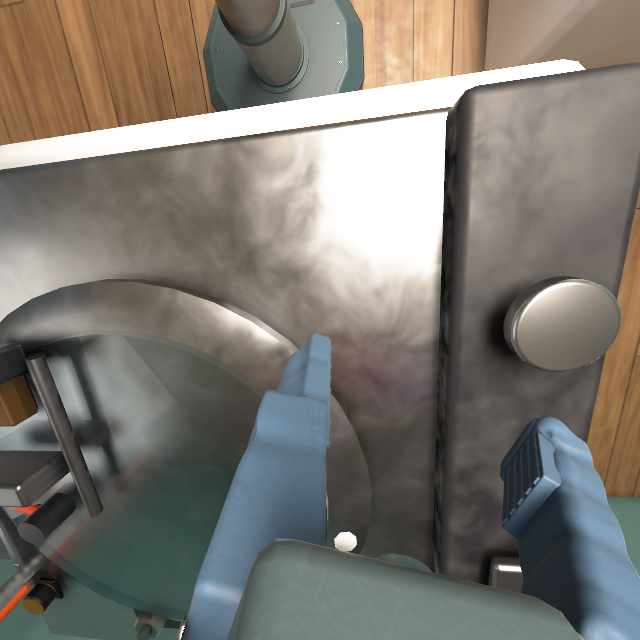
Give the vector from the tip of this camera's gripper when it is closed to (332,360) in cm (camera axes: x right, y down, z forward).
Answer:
(1.2, 2.1, 17.5)

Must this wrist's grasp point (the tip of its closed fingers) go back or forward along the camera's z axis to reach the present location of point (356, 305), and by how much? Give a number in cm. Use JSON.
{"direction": "forward", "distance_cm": 15.4}

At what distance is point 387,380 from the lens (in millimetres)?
324

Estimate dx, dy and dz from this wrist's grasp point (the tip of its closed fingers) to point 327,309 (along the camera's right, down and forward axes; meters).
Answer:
(0.006, -0.034, 0.159)

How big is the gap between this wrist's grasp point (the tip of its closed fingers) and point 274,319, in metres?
0.178

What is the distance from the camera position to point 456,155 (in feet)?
0.747

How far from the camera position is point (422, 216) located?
0.888 feet

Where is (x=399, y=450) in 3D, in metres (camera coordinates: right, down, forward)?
(0.093, 0.152, 0.349)

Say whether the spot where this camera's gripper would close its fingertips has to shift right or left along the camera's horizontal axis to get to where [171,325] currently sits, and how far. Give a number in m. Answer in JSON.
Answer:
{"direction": "left", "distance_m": 0.152}

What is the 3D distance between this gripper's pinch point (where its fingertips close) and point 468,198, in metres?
0.179

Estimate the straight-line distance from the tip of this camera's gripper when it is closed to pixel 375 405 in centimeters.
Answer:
20.8

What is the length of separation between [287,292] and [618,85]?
0.285 metres

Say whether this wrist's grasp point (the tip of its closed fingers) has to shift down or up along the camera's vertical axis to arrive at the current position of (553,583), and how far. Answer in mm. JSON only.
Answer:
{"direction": "down", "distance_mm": 43}

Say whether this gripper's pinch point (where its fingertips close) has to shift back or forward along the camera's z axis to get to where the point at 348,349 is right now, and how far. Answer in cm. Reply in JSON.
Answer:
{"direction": "forward", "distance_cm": 16.9}

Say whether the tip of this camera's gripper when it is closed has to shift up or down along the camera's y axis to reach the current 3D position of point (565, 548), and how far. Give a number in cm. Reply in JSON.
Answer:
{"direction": "down", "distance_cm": 3.6}

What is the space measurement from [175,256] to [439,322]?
0.277m

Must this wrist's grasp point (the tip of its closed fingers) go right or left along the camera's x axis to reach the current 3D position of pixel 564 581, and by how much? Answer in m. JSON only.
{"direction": "right", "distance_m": 0.057}

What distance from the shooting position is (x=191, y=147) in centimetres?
27.7

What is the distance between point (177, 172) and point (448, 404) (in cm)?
34.1

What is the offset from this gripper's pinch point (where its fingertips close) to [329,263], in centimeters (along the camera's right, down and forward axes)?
(0.8, -7.8, 14.4)
